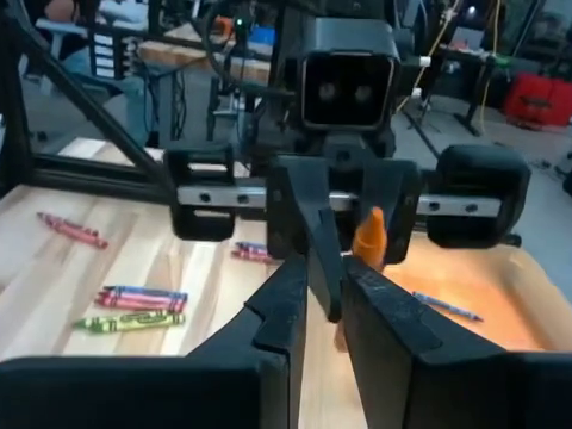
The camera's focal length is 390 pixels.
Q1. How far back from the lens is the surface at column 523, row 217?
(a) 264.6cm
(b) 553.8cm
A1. (a)

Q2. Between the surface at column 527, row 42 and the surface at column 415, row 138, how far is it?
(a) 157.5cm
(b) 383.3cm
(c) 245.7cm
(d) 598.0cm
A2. (c)

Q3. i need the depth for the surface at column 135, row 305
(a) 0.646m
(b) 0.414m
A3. (b)

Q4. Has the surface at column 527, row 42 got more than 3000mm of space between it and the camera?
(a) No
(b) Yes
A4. (b)

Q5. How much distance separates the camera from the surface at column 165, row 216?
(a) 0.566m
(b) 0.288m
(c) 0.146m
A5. (a)

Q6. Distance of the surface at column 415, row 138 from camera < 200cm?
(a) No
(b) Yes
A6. (a)

